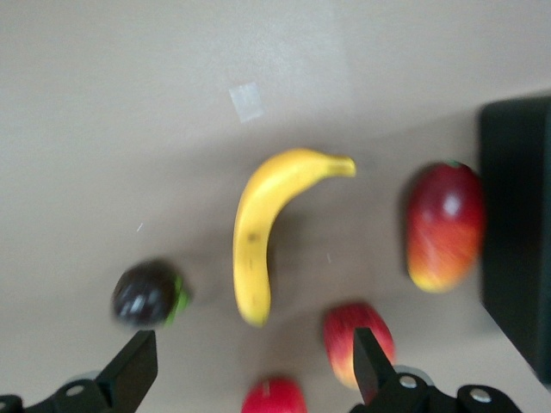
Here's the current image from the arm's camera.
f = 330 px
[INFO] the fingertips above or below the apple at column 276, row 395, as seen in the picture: above
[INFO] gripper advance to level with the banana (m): 0.128
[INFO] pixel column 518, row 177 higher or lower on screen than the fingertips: higher
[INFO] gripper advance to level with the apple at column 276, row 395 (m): 0.180
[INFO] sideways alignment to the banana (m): right: 0.024
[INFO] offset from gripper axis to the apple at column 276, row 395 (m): right: 0.008; down: 0.153
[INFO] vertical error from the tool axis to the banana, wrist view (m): up: 0.084
